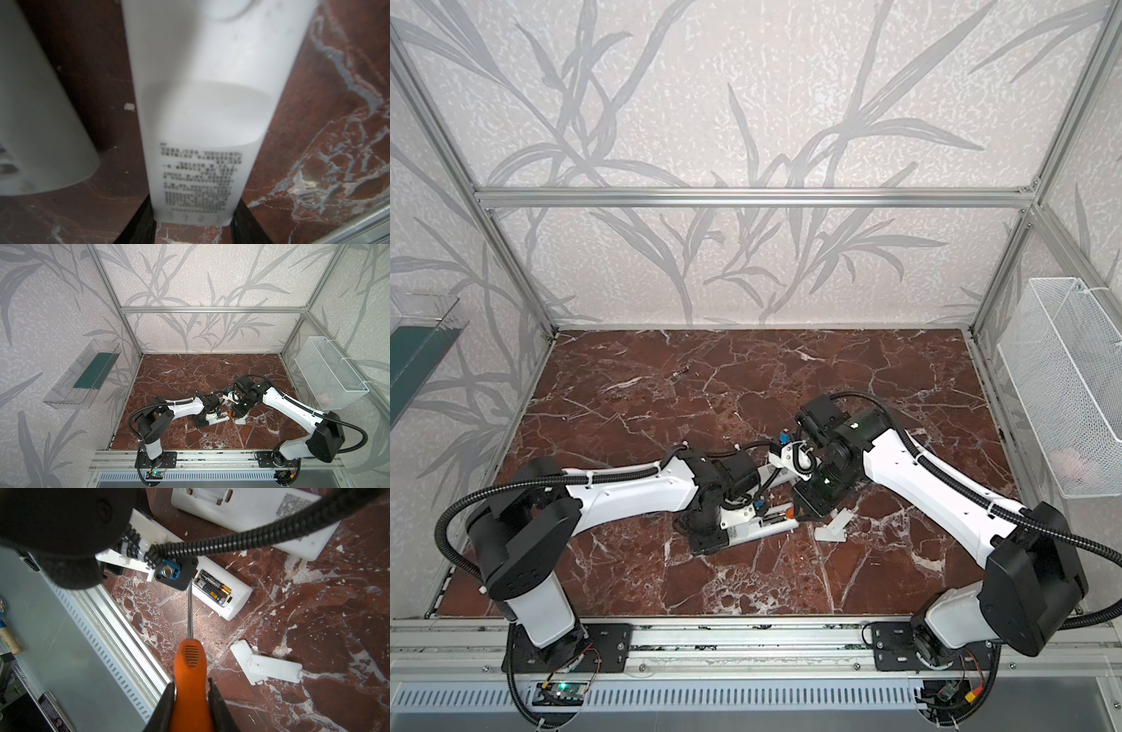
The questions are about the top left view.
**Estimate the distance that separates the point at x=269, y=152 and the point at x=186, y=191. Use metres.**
~0.049 m.

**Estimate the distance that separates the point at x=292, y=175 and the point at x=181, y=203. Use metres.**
~0.070 m.

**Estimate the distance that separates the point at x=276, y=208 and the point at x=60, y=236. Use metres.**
~0.195 m.

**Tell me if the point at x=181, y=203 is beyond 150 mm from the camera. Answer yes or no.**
No.

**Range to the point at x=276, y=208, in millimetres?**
~103 mm.

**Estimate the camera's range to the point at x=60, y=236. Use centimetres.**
~13.0 cm.

